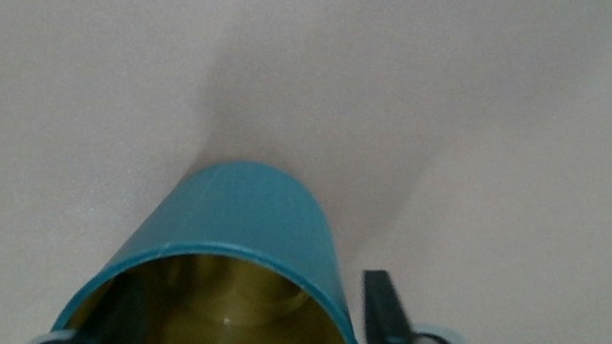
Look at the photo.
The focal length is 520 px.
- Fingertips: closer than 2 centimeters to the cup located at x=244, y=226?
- no
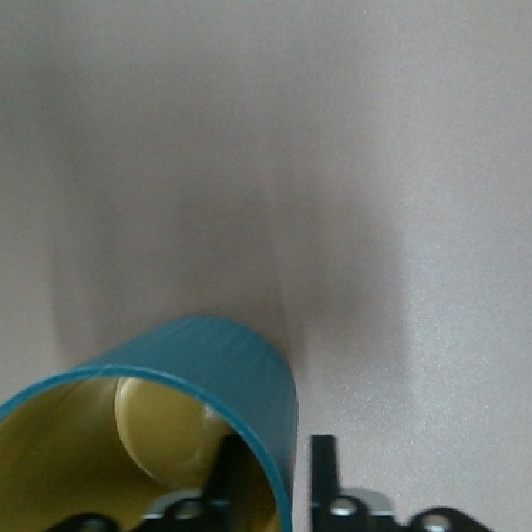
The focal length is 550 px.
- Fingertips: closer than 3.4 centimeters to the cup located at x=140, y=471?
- no
